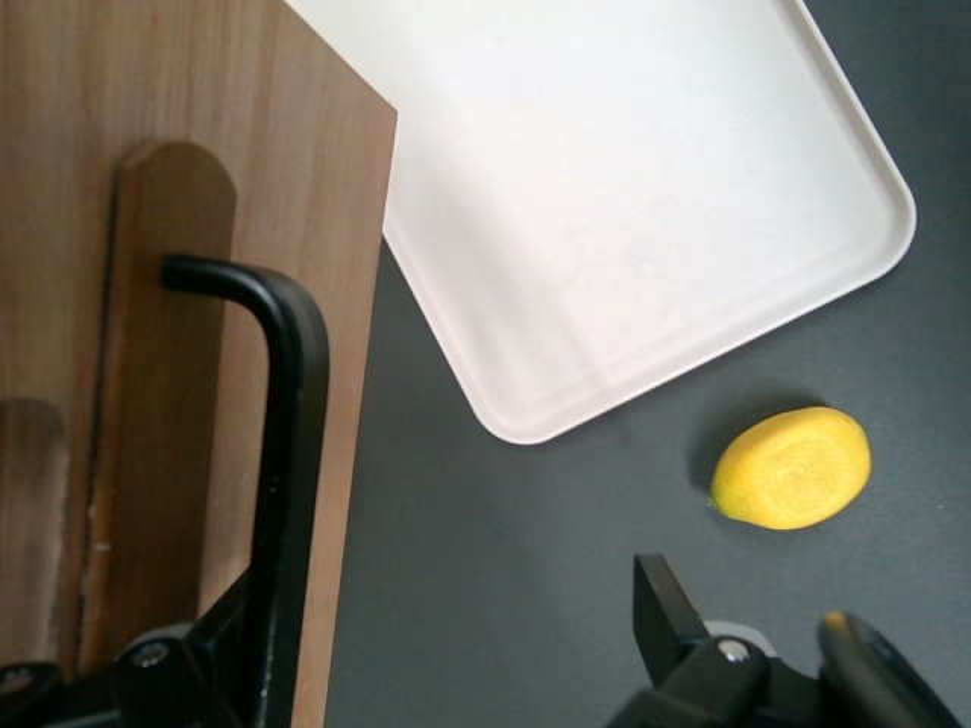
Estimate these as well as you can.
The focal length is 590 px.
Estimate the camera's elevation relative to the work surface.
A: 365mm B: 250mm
A
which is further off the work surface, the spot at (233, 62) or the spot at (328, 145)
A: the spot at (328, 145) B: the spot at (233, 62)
B
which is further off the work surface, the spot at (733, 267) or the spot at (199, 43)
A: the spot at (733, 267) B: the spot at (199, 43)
B
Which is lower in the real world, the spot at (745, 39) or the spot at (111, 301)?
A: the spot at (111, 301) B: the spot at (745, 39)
B
